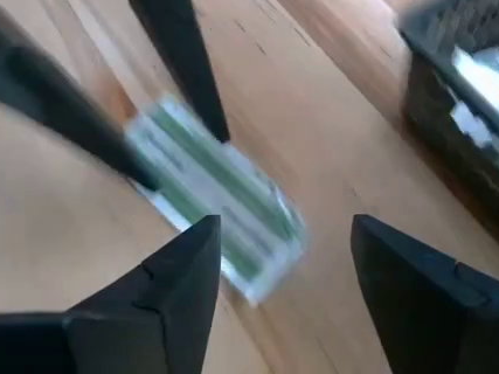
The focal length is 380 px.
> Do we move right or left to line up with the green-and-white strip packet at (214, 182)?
For alignment with the green-and-white strip packet at (214, 182), the direction of travel is left.
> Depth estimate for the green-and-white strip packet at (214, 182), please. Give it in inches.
The camera is separated from the green-and-white strip packet at (214, 182) by 6.1 in.
